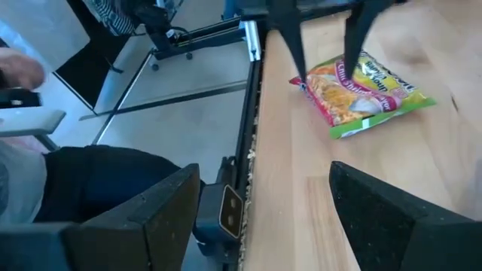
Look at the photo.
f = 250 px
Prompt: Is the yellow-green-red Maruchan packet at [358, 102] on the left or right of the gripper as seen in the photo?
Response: right

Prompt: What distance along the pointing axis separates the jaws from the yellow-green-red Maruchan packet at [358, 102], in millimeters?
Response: 181 mm

